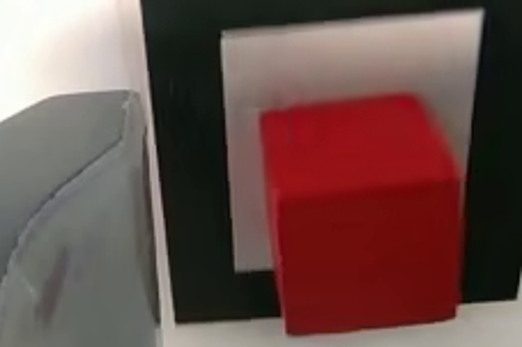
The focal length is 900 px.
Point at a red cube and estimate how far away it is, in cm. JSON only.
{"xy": [362, 207], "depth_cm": 19.3}
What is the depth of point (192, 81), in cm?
22.1
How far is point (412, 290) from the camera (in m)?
0.204
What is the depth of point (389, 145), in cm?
20.1
